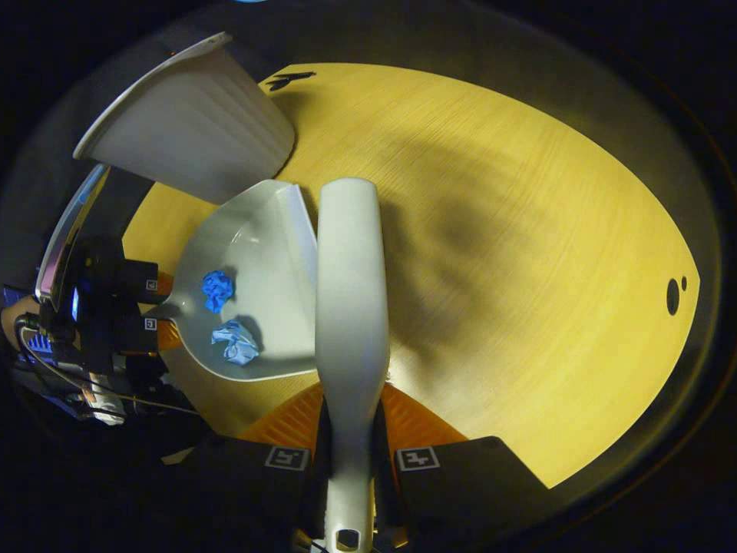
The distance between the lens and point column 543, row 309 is 0.178 m.
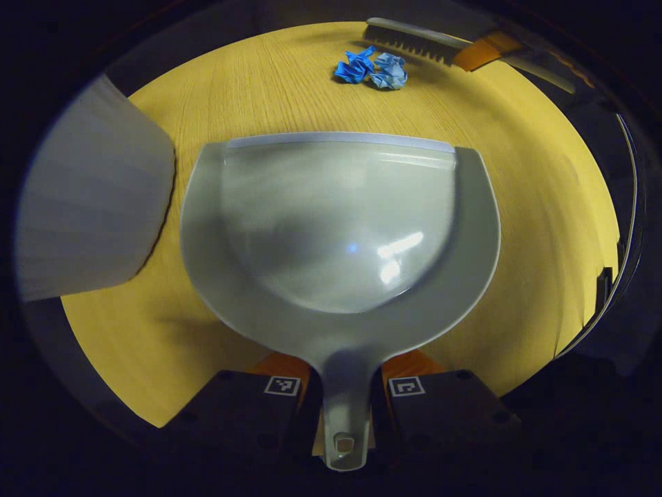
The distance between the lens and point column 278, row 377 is 0.075 m.
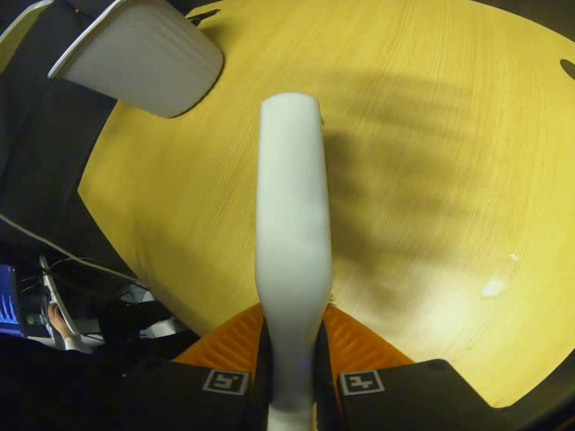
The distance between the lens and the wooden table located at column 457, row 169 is 0.195 m.
